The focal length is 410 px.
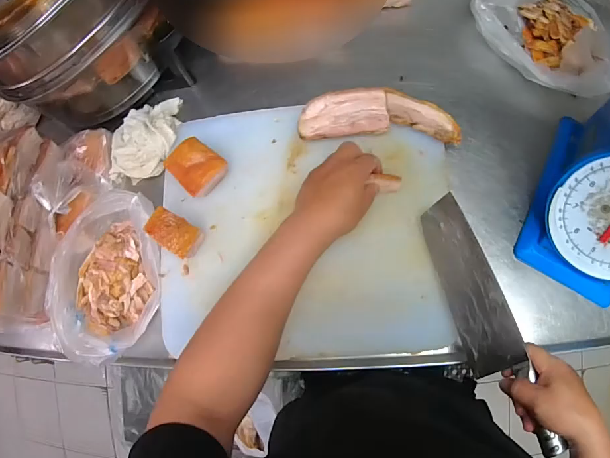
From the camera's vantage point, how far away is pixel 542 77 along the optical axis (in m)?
0.523

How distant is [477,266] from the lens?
0.422 meters

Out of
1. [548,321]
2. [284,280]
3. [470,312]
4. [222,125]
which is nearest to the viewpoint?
[284,280]

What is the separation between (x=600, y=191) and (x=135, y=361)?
675mm

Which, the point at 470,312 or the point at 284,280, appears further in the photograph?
the point at 470,312

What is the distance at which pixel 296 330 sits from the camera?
49.3 centimetres

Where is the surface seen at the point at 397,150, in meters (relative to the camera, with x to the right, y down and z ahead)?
(0.122, -0.107, 0.533)

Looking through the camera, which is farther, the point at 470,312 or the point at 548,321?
the point at 548,321

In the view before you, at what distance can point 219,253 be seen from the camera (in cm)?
53.3

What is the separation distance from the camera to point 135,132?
1.879 ft

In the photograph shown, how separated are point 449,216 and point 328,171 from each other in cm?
14.9

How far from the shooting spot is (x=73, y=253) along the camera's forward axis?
0.527m

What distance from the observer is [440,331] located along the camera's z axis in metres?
0.477

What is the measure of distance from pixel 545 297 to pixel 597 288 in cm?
8.9

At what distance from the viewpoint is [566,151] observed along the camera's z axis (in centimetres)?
51.3

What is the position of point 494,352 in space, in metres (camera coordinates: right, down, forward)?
(0.210, 0.136, 0.404)

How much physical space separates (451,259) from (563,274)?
195 mm

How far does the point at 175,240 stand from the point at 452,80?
0.479 meters

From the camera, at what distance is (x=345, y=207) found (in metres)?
0.435

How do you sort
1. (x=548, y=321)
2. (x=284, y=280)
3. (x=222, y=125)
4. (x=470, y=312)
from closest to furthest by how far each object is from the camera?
(x=284, y=280) < (x=470, y=312) < (x=548, y=321) < (x=222, y=125)

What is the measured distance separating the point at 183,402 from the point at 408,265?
0.314 m

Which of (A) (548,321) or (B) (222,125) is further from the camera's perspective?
(B) (222,125)

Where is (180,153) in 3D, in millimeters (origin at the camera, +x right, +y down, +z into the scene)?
(-168, -102, 521)
